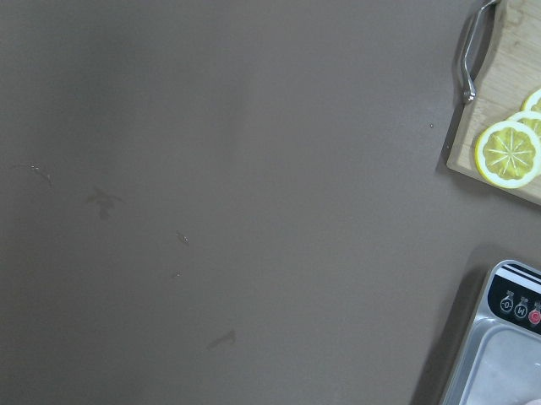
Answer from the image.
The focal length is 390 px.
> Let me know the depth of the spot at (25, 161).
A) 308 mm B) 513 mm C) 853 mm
A
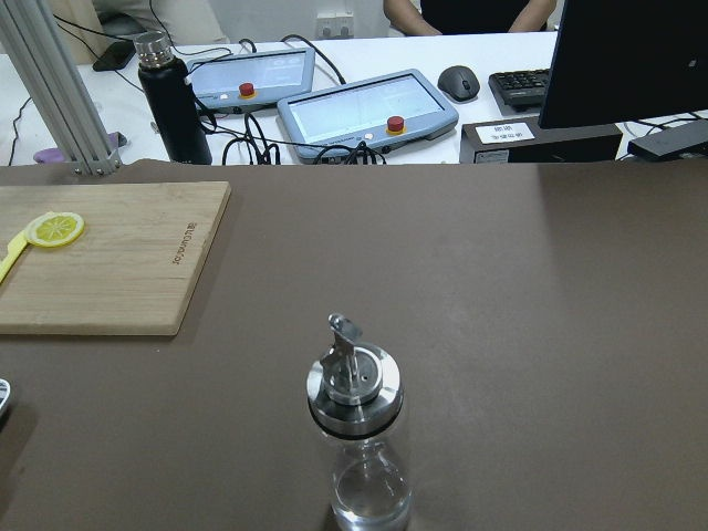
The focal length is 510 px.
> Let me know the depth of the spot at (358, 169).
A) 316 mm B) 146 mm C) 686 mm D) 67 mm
C
